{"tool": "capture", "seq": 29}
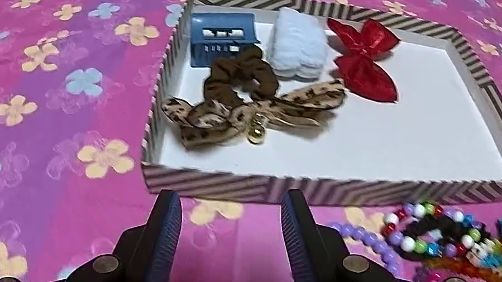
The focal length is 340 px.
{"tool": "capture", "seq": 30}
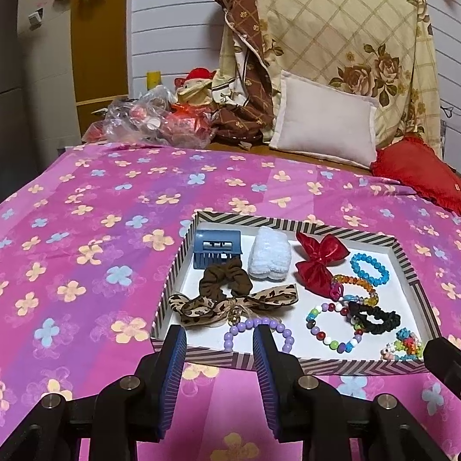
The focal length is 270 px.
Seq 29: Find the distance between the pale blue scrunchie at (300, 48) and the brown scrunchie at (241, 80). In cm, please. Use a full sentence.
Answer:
The vector from the pale blue scrunchie at (300, 48) to the brown scrunchie at (241, 80) has a length of 6.4 centimeters.
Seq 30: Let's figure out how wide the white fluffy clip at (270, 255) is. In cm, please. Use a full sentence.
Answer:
Measured across, the white fluffy clip at (270, 255) comes to 5.2 centimeters.
